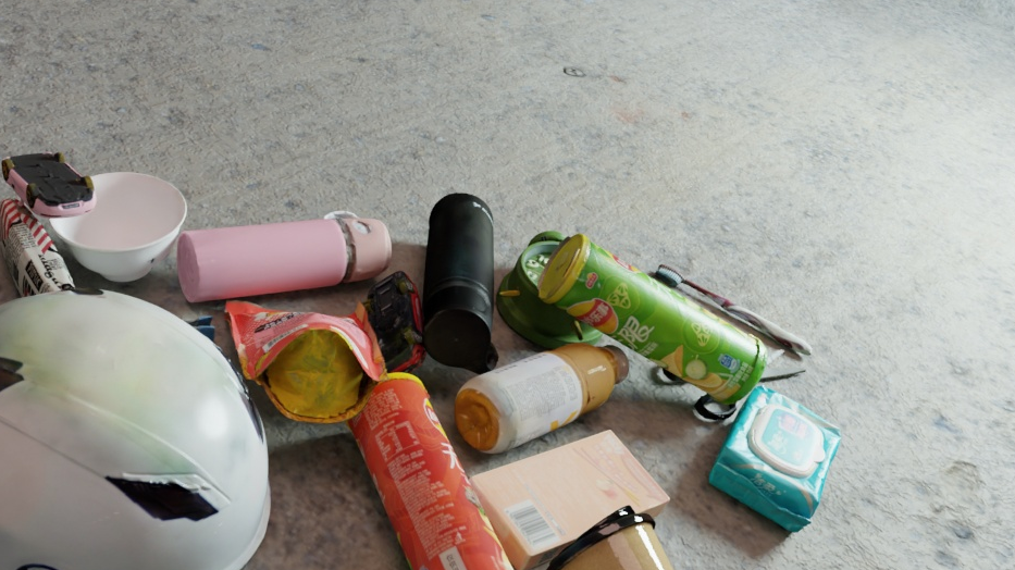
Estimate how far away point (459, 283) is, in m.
0.918
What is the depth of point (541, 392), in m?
0.851
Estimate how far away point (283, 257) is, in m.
0.910
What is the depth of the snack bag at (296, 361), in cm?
82.8
